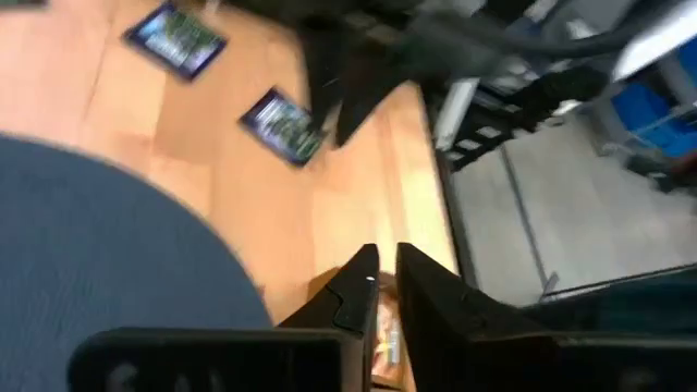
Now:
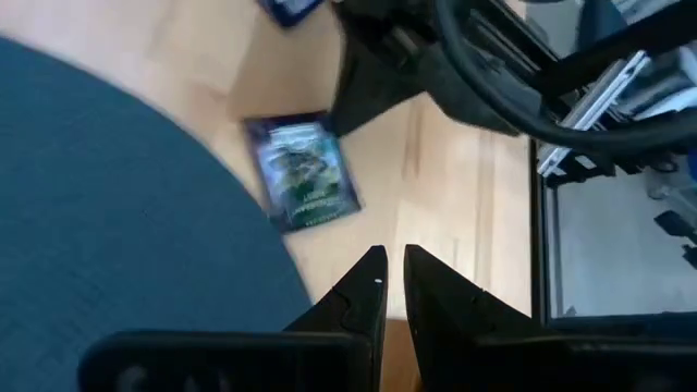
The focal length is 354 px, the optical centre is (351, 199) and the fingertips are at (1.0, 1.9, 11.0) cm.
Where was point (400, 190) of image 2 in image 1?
[311, 184]
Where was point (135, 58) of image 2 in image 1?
[74, 125]
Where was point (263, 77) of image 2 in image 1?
[177, 122]
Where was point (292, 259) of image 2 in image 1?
[239, 264]
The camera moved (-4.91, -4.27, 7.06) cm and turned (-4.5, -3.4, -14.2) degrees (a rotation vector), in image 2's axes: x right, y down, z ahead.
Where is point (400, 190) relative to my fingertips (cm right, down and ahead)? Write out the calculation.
Match in image 1: (311, 184)
Lens distortion: small
Without the rotation = (311, 184) rotated by (4.5, 3.4, 14.2) degrees = (340, 150)
Shift in x = 340 - 400 = -60 px
Pixels from centre = 340 - 351 = -11 px
Depth = (focal length · move right - pixels from centre · move ahead) / shift = (354 · (-4.91) - (-11) · 7.06) / (-60) = (-1738.14 - (-77.66)) / (-60) = -1660.48 / (-60) = 27.7 cm
Right of the camera = (x - centre x) · depth / focal length = (400 - 351) · 27.7 / 354 = 3.8 cm
Down from the camera = (y - centre y) · depth / focal length = (190 - 199) · 27.7 / 354 = -0.7 cm
From the fingertips = (right, down, depth) - fingertips = (3.8, -0.7, 27.7) - (1.0, 1.9, 11.0) = (2.8, -2.6, 16.7) cm
Is that point where the fingertips would close? no
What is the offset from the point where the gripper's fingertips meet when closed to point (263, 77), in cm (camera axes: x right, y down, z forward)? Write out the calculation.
Match in image 1: (177, 122)
Lens distortion: small
Without the rotation = (177, 122) rotated by (4.5, 3.4, 14.2) degrees = (226, 57)
Shift in x = 226 - 263 = -37 px
Pixels from centre = 226 - 351 = -125 px
Depth = (focal length · move right - pixels from centre · move ahead) / shift = (354 · (-4.91) - (-125) · 7.06) / (-37) = (-1738.14 - (-882.5)) / (-37) = -855.64 / (-37) = 23.1 cm
Right of the camera = (x - centre x) · depth / focal length = (263 - 351) · 23.1 / 354 = -5.7 cm
Down from the camera = (y - centre y) · depth / focal length = (77 - 199) · 23.1 / 354 = -8.0 cm
From the fingertips = (right, down, depth) - fingertips = (-5.7, -8.0, 23.1) - (1.0, 1.9, 11.0) = (-6.7, -9.9, 12.1) cm
Is that point where the fingertips would close? no
